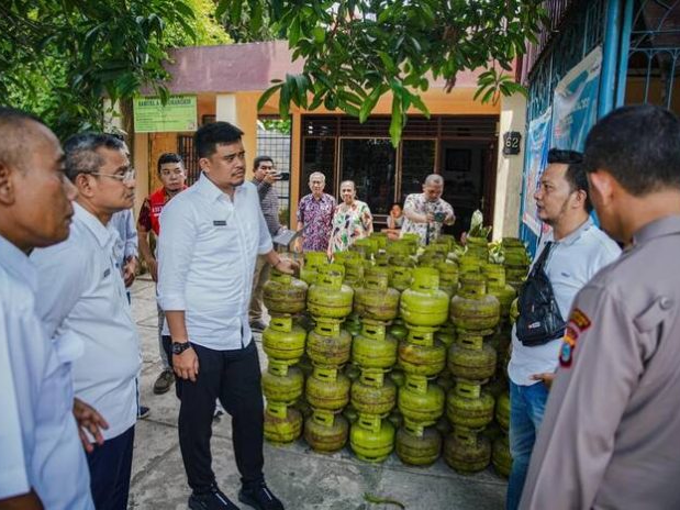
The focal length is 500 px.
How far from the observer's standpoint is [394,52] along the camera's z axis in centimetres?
279

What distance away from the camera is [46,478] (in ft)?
4.11

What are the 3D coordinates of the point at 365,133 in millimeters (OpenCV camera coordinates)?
(507, -2445, 10089)

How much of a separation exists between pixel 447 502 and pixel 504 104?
5986 millimetres

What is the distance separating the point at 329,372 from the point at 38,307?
83.1 inches

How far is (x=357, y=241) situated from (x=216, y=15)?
2507 millimetres

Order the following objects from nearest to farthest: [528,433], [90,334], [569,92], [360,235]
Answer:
[90,334], [528,433], [569,92], [360,235]

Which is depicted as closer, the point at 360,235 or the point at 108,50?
the point at 108,50

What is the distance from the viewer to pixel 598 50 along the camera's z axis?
10.3 ft

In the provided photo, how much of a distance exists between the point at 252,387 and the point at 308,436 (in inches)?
34.8

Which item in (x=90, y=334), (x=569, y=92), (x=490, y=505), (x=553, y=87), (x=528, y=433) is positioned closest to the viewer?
(x=90, y=334)

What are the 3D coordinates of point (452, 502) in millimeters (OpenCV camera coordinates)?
(669, 1479, 2994)

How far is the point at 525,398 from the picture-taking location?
7.80 ft

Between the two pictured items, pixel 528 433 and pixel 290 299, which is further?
pixel 290 299

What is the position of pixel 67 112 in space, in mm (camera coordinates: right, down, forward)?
(-2056, -1073, 3766)

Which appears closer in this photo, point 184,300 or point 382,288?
point 184,300

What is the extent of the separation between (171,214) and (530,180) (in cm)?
454

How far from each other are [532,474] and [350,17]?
2503mm

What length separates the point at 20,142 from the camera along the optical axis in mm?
1138

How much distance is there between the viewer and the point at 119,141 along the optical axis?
2.27 metres

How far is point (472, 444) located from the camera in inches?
127

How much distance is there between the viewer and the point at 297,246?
6.93m

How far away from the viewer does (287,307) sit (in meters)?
3.35
